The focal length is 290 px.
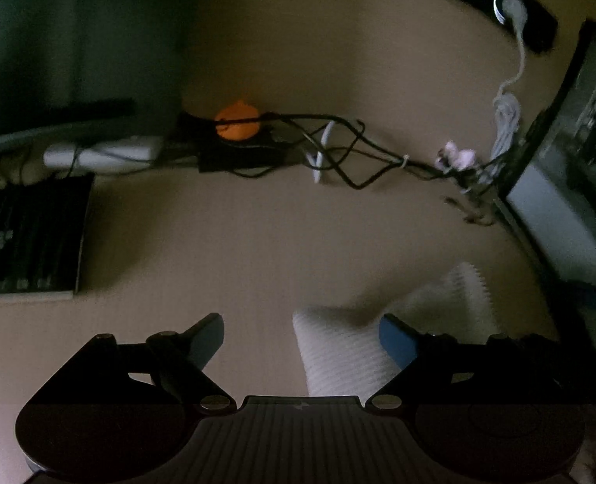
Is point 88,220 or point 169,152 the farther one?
point 169,152

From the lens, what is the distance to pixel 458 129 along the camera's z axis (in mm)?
404

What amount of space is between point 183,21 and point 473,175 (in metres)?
0.47

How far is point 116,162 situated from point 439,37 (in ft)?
1.51

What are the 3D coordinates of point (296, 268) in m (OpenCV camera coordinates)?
(-0.002, 0.025, 0.268)

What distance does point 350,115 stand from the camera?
38.3 centimetres

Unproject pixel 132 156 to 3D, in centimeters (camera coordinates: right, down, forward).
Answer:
(-20.6, -10.7, 31.2)

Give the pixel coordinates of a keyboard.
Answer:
(30, 235)

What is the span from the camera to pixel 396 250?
311 mm

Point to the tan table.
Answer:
(241, 243)

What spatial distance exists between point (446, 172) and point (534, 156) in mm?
167

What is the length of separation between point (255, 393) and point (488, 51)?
517 millimetres

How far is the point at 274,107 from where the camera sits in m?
0.36

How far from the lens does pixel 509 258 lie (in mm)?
355

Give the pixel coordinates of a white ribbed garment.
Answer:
[338, 356]

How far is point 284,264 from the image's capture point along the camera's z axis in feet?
0.88

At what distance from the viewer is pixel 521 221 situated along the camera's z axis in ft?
1.25

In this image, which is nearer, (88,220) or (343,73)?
(88,220)

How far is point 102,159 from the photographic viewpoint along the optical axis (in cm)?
29.9

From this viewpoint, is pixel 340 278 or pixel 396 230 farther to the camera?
pixel 396 230
